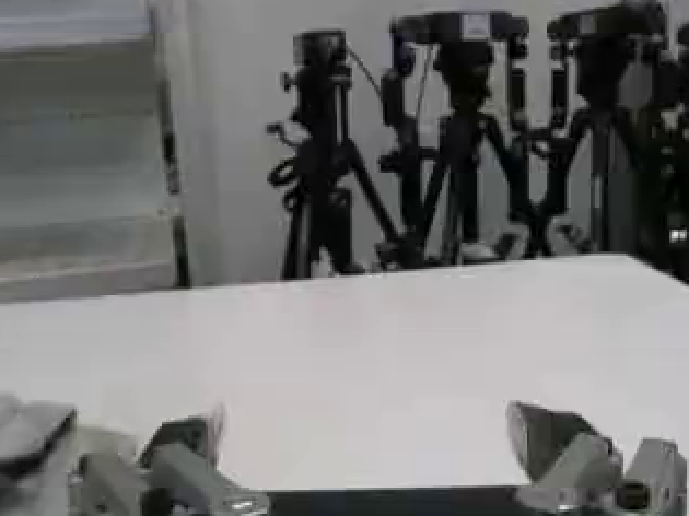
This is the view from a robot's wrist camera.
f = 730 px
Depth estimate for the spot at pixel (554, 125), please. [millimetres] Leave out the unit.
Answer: 1481
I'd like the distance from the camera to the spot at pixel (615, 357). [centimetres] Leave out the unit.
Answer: 50.3
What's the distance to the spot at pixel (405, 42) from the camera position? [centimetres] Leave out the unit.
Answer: 121.6
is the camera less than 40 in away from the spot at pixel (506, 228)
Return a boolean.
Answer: False
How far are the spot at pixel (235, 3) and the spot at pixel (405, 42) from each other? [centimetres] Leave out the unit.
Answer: 53.7
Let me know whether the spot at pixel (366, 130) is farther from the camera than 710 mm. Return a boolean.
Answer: True
